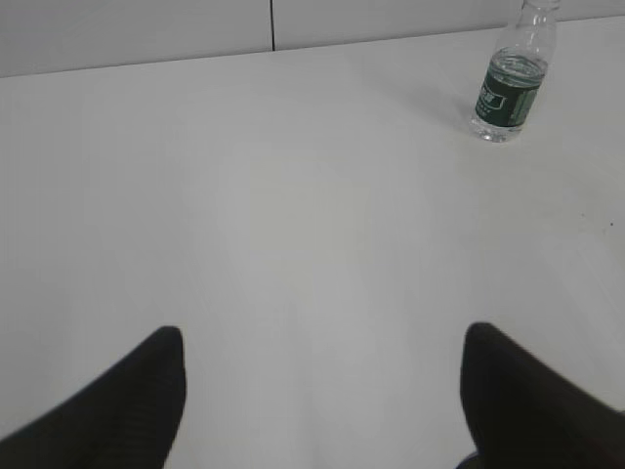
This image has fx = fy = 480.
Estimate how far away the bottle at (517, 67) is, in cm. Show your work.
Physical size: about 5.8 cm
Endpoints: (491, 58), (543, 77)
Apparent size = sqrt((543 - 491)^2 + (77 - 58)^2) = 55 px
Distance = focal length * physical size / apparent size = 480 * 5.8 / 55 = 50.6 cm
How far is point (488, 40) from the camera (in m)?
0.741
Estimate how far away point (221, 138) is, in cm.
58.8
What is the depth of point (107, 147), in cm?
57.8
